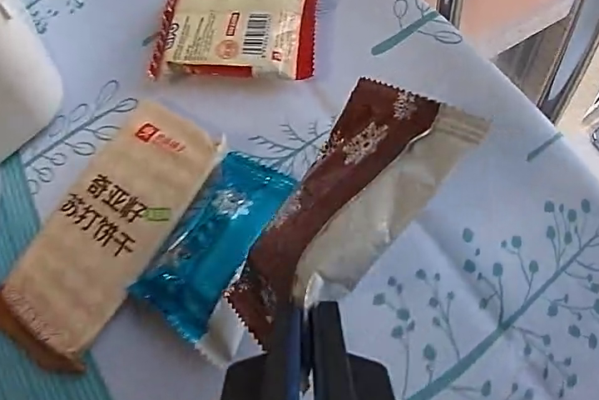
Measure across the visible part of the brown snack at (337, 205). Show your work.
Physical span ≈ 8.0 cm
Edges: (241, 317), (430, 99)
Apparent span = √((430 − 241)² + (317 − 99)²) = 289 px
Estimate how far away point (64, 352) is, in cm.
18.2
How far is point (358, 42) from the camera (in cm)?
24.8
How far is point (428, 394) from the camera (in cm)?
17.5
